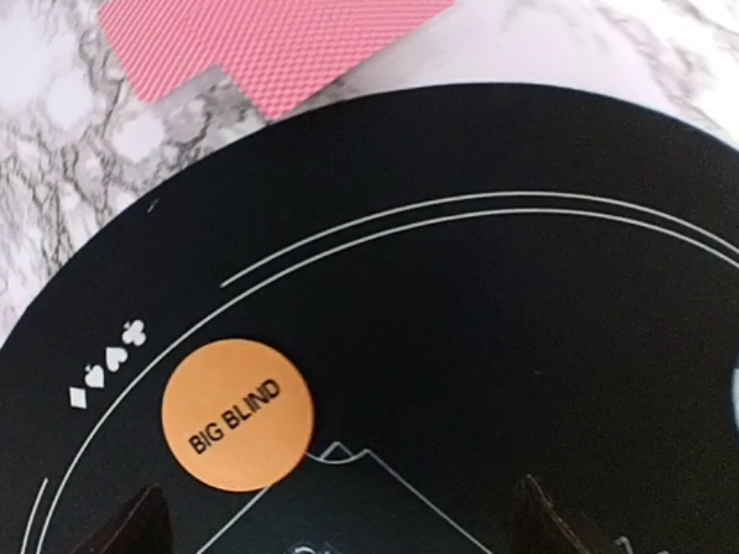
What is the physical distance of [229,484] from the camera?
14.6cm

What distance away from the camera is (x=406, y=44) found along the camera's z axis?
186 mm

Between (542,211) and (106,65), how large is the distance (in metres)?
0.187

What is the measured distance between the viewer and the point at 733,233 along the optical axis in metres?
0.169

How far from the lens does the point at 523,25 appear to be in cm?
18.9

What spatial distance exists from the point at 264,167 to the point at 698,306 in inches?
6.62

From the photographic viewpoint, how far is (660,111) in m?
0.180

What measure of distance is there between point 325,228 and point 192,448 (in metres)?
0.084

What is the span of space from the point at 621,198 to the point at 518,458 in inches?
3.93

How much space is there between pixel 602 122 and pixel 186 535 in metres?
0.212

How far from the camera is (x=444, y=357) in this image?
158 mm

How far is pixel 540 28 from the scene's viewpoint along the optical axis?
0.189 meters

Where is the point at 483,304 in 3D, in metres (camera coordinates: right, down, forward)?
(0.037, 0.009, 0.162)

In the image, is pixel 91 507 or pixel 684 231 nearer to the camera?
pixel 91 507

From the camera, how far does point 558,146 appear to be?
17.4 centimetres

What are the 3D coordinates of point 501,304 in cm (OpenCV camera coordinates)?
(4.3, 0.9, 16.2)

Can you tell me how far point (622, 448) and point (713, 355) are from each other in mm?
51

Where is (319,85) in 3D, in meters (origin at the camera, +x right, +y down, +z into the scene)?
(-0.016, -0.065, 0.162)

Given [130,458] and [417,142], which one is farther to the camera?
[417,142]

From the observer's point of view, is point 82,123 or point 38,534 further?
point 82,123

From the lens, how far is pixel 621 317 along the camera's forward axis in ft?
0.529
